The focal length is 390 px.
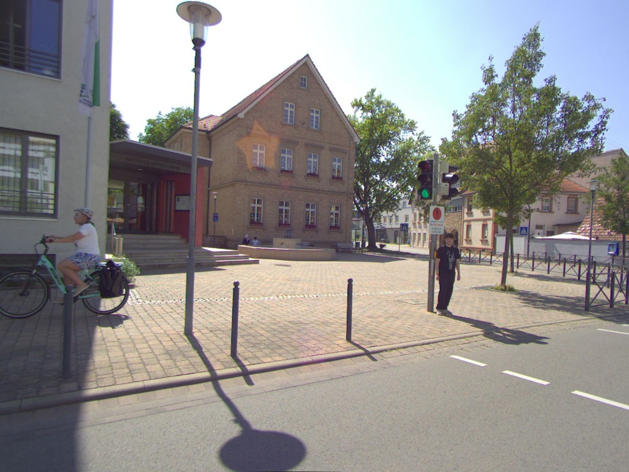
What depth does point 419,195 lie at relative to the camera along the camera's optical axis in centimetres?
827

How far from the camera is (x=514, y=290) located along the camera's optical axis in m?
12.4

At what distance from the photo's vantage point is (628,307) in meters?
10.2

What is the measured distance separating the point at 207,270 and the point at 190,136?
763cm

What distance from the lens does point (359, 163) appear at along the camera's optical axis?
133 feet

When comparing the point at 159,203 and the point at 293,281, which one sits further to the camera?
the point at 159,203

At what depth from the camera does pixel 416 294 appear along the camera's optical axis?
33.6 feet

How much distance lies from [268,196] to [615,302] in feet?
77.0

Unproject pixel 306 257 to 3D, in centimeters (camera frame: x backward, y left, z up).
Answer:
(-2140, 44, -117)

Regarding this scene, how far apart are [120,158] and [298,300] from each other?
403 inches

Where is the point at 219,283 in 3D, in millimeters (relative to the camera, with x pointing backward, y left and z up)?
(-9996, 2488, -1179)

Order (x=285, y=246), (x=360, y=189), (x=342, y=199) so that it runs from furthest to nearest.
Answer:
(x=360, y=189), (x=342, y=199), (x=285, y=246)

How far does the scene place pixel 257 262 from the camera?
636 inches

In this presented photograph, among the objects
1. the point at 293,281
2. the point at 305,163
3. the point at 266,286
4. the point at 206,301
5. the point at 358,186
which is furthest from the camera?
the point at 358,186

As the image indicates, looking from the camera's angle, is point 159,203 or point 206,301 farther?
point 159,203

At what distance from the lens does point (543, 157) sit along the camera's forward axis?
10.7m

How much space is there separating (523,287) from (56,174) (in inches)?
558

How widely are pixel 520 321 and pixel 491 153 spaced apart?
22.8 feet

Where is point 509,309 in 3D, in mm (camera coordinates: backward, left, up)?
(-8804, -4339, -1579)

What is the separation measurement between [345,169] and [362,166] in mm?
6866

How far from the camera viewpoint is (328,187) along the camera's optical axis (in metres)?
33.8

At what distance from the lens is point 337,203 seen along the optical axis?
34.6 m

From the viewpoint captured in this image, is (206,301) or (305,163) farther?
(305,163)
